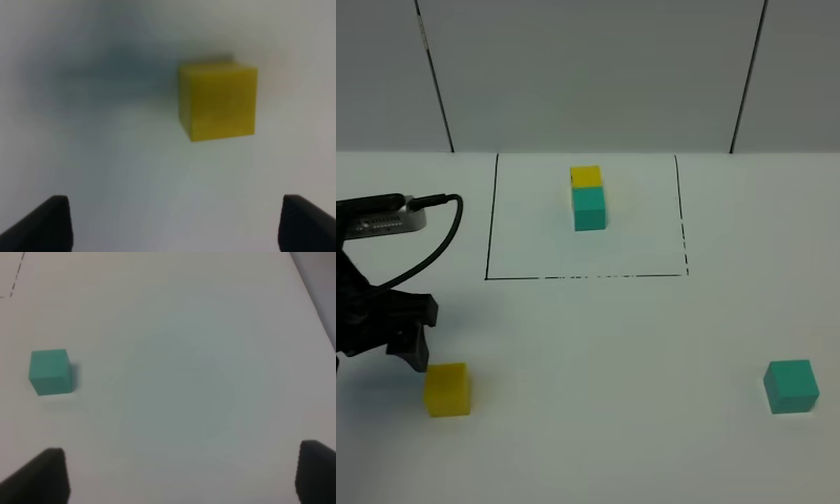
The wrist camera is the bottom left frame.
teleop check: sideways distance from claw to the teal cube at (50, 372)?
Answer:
13.5cm left.
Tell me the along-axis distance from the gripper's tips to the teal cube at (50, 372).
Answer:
Around 26.0cm.
